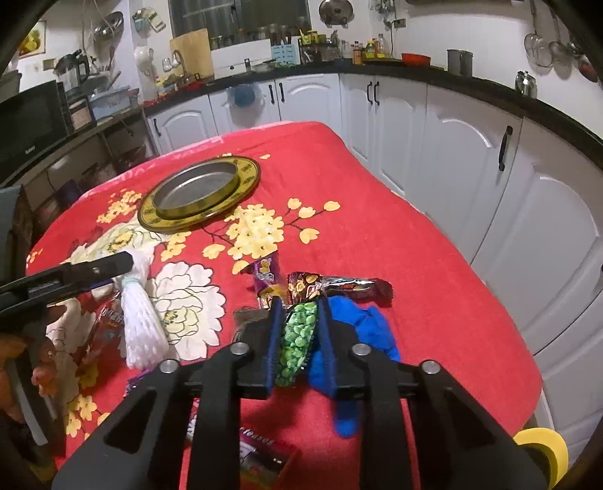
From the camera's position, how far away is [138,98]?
1029 mm

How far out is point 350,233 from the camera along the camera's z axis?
0.213 m

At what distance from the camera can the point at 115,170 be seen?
2.755ft

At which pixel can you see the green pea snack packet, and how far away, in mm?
(298, 336), 113 mm

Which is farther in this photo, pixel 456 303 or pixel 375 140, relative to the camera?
pixel 375 140

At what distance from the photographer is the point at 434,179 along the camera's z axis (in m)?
0.728

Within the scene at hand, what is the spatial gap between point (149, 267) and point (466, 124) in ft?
2.635

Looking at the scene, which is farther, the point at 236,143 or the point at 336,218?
the point at 236,143

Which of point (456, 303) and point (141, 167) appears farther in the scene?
point (141, 167)

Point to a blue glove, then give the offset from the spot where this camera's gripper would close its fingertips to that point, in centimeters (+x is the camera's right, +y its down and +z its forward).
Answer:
(362, 324), offset (3.5, 0.9, -0.3)

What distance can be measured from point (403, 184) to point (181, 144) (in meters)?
1.336

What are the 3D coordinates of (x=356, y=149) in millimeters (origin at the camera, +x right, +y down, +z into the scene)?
(363, -624, 1356)

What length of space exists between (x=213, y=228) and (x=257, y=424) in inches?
7.99

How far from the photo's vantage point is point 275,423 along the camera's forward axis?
0.360 ft

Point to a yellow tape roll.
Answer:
(544, 448)

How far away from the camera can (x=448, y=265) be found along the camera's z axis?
0.174m

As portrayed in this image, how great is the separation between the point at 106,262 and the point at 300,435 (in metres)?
0.189

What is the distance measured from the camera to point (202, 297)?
0.604ft

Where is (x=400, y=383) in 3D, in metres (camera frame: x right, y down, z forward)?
(0.035, 0.047, 0.065)

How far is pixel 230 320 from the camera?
0.167 metres
